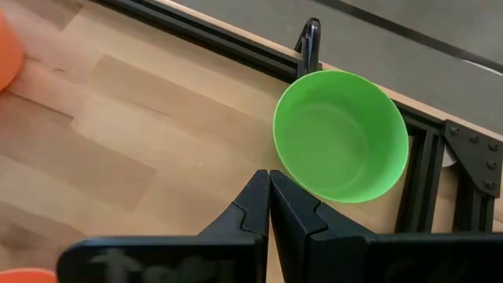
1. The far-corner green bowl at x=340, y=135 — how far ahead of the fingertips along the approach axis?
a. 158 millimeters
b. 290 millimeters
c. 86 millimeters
a
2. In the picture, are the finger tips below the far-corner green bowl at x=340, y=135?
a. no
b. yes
b
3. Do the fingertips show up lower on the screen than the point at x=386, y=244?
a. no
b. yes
a
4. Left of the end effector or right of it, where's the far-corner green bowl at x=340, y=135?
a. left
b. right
b
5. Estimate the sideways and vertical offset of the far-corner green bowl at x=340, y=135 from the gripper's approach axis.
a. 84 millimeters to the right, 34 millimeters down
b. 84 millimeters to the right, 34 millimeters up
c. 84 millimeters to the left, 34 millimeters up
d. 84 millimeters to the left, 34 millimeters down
a
